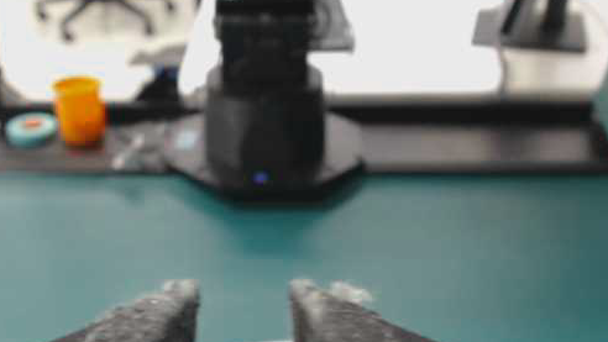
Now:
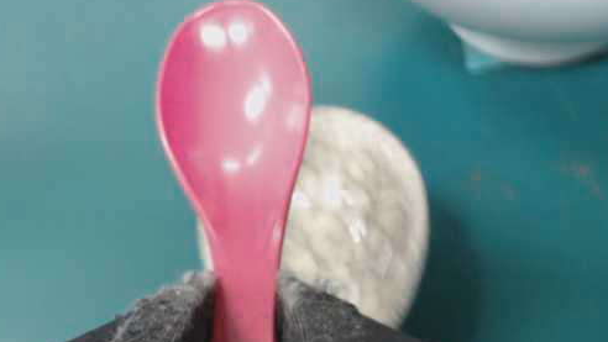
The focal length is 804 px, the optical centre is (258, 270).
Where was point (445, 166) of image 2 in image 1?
out of view
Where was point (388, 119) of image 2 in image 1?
out of view
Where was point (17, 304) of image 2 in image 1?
out of view
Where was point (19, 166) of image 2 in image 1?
out of view
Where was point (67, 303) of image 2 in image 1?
out of view
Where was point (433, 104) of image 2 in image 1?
out of view
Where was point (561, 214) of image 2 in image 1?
out of view
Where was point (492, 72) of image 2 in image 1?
out of view
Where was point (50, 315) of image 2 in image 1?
out of view
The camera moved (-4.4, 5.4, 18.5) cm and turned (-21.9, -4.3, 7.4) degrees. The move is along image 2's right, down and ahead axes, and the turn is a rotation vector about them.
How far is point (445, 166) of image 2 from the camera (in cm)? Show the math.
Match in image 1: out of view, so can't triangulate
Estimated depth ~ 25.6 cm
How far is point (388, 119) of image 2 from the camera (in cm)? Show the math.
Match in image 1: out of view, so can't triangulate
Estimated depth ~ 27.0 cm
